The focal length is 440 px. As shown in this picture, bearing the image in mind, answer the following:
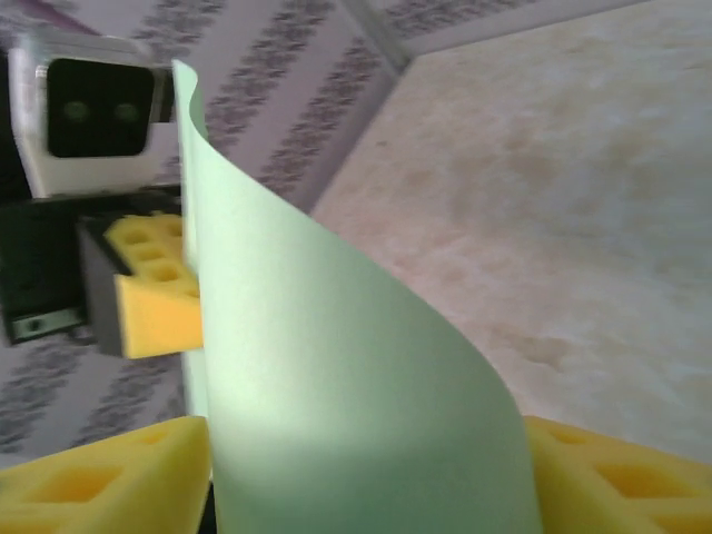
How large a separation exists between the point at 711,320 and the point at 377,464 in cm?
34.0

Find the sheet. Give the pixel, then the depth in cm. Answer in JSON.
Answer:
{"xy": [335, 389], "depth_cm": 6.7}

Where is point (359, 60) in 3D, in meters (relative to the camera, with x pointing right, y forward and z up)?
(0.006, 0.802, 0.389)

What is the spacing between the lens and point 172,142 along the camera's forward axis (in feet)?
2.260

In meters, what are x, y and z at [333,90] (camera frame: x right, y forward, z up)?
(-0.042, 0.790, 0.328)

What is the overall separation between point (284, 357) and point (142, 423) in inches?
31.68

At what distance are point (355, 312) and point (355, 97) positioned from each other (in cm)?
81.7

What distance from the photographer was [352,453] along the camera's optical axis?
0.066 metres

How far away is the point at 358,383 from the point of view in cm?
6.6

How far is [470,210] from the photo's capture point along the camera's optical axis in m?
0.518

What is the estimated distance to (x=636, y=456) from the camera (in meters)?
0.071

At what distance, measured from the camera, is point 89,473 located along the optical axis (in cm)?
7.0

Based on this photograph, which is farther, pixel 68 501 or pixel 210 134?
pixel 210 134

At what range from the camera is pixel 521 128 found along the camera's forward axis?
535 millimetres

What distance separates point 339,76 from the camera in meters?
0.790

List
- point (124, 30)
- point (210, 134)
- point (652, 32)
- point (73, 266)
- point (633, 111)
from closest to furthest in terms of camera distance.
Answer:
point (73, 266)
point (633, 111)
point (652, 32)
point (124, 30)
point (210, 134)

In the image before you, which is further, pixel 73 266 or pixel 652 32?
pixel 652 32
